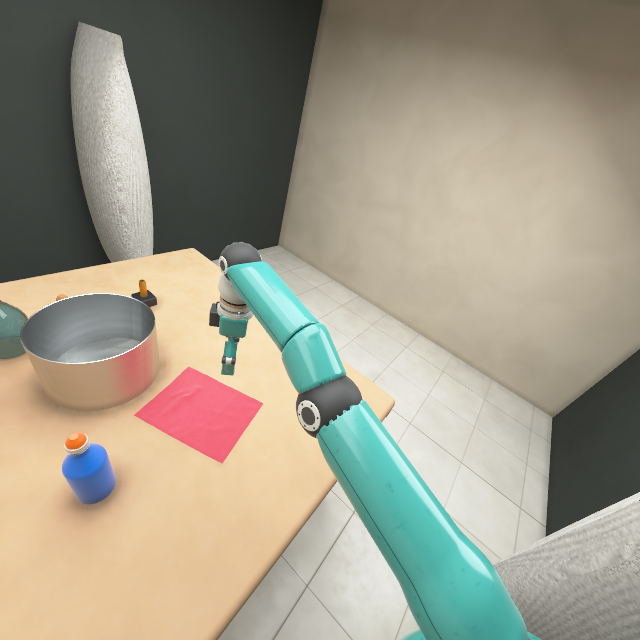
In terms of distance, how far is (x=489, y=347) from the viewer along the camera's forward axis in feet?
8.084

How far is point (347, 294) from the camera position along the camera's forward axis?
3.050 meters

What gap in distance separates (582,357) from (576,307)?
0.382m

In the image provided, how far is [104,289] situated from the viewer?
1.056 metres

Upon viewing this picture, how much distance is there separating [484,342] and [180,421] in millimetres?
2463

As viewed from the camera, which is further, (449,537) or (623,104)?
(623,104)

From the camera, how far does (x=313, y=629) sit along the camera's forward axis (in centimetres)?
107.3

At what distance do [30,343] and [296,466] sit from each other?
693mm

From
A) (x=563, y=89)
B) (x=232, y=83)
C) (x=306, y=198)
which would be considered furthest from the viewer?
(x=306, y=198)

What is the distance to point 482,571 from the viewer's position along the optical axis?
0.956 feet

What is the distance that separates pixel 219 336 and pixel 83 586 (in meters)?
0.660

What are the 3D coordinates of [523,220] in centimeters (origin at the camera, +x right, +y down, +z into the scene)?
(141.8, -69.3, 202.9)

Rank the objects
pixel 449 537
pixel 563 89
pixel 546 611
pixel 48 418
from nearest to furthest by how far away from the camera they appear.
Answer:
pixel 449 537 → pixel 48 418 → pixel 546 611 → pixel 563 89

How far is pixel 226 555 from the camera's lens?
1.864ft

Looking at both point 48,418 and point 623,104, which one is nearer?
point 48,418

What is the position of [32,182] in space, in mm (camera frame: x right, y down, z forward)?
(-1584, -758, 1604)

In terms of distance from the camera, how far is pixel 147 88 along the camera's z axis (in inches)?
69.45

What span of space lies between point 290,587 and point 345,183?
2.849 meters

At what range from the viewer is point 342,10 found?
88.71 inches

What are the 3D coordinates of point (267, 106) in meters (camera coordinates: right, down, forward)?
(-0.439, -1.784, 2.434)

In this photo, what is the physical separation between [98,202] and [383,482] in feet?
6.900

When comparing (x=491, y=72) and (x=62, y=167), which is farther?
(x=491, y=72)

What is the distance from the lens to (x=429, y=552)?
29.5 cm
